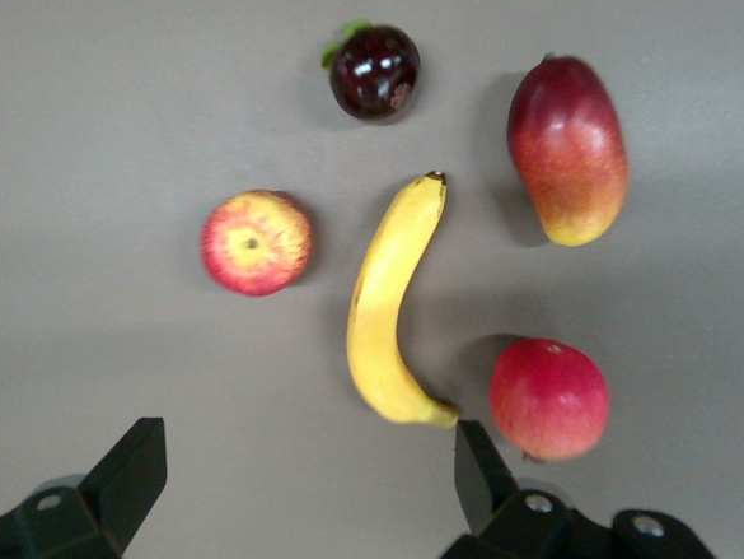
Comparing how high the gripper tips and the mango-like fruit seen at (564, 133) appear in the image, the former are lower.
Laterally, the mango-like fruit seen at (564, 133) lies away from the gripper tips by 14.5 centimeters right.
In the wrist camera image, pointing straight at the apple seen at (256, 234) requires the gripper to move up.
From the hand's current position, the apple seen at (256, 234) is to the left.
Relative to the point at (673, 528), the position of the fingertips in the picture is higher.
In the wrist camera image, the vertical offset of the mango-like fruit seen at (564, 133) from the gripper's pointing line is 12.6 centimeters up.
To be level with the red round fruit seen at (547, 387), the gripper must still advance 14.7 centimeters.
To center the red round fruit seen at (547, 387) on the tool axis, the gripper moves 14.2 centimeters right and 3.3 centimeters down.
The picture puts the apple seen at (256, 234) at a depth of 31.8 centimeters.
